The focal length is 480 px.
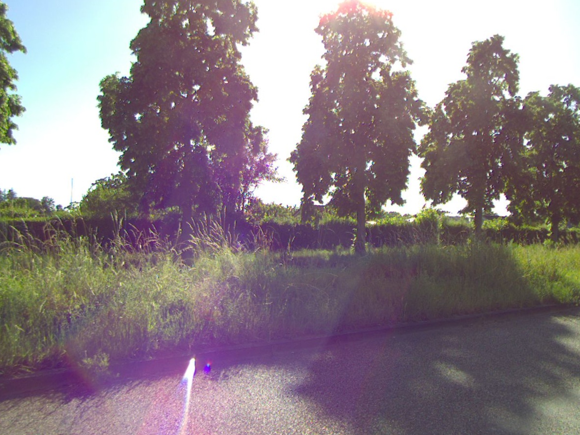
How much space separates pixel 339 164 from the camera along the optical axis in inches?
1100

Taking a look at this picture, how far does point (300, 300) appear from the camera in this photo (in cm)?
668

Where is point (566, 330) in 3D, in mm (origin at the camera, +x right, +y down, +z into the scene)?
(3980, 1574, 7351)

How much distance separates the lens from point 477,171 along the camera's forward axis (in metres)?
33.8

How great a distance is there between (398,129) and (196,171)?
41.2ft

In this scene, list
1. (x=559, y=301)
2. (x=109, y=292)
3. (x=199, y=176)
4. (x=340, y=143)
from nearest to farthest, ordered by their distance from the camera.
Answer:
(x=109, y=292), (x=559, y=301), (x=199, y=176), (x=340, y=143)

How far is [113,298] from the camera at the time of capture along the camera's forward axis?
5.44 meters

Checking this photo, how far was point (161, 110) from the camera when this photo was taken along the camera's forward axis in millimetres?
21673

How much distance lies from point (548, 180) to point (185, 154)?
114 feet

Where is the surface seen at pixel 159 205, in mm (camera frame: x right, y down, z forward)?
(-6486, -584, 23349)

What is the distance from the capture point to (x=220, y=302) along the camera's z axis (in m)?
6.11

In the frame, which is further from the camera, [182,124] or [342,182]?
[342,182]

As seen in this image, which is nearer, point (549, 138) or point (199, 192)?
point (199, 192)

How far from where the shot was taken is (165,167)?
69.3 ft

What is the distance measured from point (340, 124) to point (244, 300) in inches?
974

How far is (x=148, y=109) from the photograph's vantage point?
20736 millimetres

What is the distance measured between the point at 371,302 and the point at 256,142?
1884cm

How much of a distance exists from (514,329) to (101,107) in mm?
19459

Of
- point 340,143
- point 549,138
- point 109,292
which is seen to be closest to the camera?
point 109,292

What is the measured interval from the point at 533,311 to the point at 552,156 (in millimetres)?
42304

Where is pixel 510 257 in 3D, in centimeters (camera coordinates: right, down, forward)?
(461, 81, 1061)

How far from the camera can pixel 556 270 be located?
34.7ft

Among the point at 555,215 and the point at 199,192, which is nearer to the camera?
the point at 199,192
